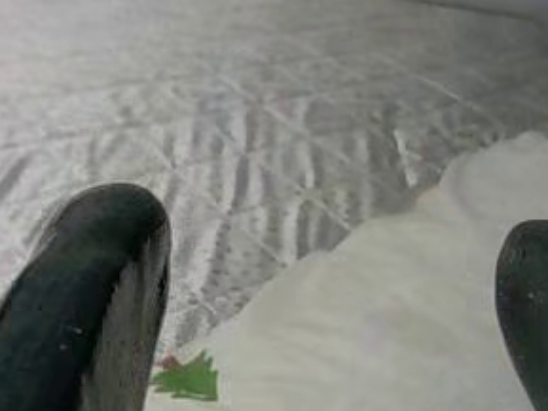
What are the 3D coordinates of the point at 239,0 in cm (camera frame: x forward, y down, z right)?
(126.4, -33.8, -5.8)

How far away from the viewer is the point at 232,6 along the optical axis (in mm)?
1242

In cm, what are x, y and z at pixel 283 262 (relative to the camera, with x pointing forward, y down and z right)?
(70.3, 5.1, 0.8)

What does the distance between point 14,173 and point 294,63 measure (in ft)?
1.528

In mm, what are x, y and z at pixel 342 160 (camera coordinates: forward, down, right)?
(876, -52, 76)

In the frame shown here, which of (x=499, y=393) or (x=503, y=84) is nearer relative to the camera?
(x=499, y=393)

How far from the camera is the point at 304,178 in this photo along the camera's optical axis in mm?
829

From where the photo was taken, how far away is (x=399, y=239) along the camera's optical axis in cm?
50.9

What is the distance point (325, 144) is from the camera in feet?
2.956

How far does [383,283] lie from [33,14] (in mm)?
813

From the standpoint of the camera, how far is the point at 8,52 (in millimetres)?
979

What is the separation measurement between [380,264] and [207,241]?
0.263 metres

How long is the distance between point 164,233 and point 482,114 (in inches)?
38.95

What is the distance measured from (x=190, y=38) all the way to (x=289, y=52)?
143mm

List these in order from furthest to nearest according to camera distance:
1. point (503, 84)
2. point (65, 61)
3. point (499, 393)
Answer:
point (503, 84) > point (65, 61) > point (499, 393)

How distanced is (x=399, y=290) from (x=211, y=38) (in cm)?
74.0

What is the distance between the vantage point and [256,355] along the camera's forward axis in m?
0.421

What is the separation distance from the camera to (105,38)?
1.058m

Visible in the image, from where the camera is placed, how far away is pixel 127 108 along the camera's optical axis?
2.951 ft

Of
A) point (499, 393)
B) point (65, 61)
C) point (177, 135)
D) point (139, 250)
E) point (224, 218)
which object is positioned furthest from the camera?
point (65, 61)

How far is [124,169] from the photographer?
0.789 meters

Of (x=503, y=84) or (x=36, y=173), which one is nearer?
(x=36, y=173)

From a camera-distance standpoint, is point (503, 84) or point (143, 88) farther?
point (503, 84)
